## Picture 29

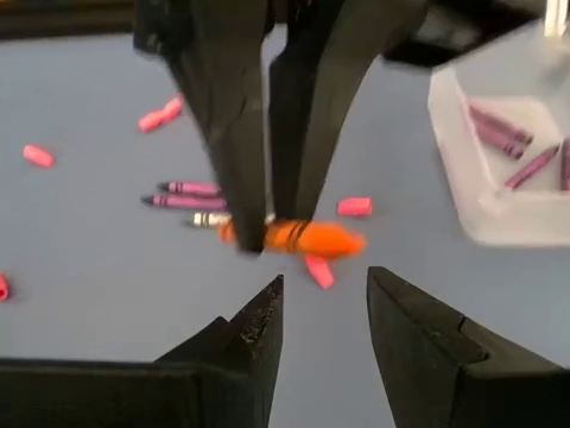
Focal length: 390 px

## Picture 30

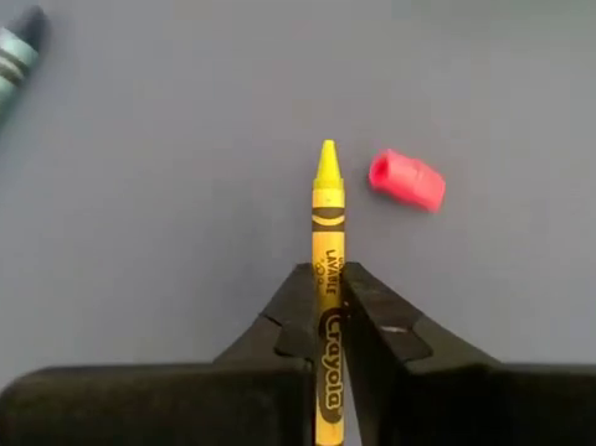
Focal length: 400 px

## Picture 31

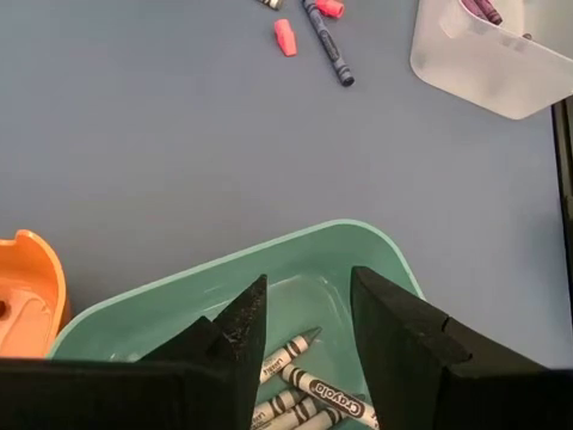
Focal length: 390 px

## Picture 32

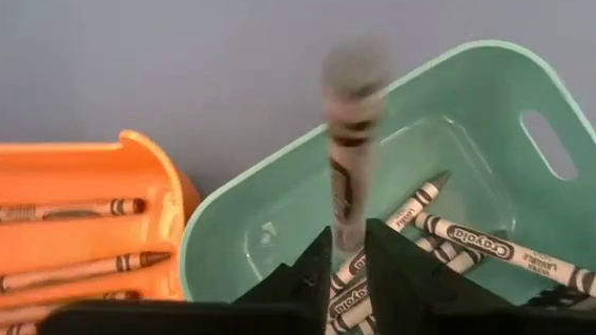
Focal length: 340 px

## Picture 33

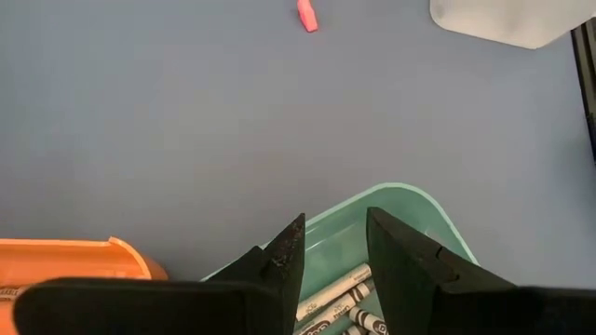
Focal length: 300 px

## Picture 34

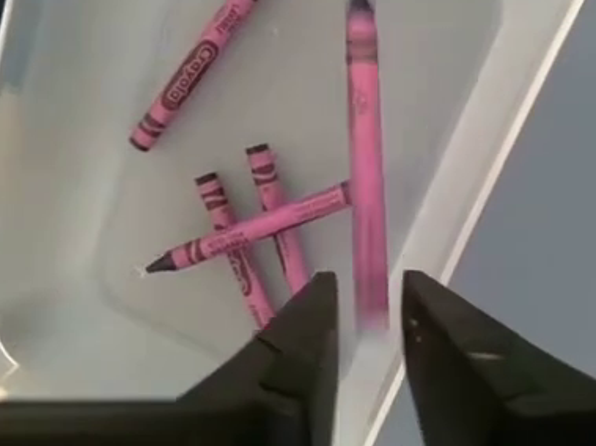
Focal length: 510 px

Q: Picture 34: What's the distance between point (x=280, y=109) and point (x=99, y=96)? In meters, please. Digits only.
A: 0.063
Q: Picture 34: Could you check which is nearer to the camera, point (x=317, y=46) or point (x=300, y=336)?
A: point (x=300, y=336)
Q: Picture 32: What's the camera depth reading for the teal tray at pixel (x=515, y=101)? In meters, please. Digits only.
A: 0.139
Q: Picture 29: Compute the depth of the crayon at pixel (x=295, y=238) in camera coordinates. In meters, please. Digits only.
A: 0.104
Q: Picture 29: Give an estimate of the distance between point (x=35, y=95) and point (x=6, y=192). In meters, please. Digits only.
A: 0.133
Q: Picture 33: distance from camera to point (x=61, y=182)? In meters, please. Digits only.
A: 0.195
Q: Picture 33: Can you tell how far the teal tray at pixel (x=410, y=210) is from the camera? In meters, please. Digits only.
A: 0.166
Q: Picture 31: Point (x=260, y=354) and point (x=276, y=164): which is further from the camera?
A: point (x=276, y=164)
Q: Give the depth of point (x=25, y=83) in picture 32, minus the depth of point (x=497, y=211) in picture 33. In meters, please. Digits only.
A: -0.035
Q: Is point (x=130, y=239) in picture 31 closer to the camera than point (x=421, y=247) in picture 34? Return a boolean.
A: False
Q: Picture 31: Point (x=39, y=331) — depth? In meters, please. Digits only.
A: 0.175
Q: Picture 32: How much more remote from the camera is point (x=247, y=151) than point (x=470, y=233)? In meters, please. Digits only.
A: 0.031
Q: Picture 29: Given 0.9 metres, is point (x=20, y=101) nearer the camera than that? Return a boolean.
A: True
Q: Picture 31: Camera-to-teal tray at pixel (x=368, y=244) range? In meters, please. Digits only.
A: 0.186
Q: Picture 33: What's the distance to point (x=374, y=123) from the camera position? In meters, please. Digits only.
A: 0.233
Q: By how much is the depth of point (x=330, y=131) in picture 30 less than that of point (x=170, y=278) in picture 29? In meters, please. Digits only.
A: 0.151
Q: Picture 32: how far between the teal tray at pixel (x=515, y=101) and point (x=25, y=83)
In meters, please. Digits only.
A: 0.244
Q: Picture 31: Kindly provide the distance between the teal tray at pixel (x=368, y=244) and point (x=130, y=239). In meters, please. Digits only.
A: 0.126
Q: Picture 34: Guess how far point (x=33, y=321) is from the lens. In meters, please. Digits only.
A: 0.191
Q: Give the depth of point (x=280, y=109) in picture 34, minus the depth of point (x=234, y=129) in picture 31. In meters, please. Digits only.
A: -0.068
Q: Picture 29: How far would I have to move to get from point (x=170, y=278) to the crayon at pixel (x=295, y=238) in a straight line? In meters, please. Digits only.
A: 0.194
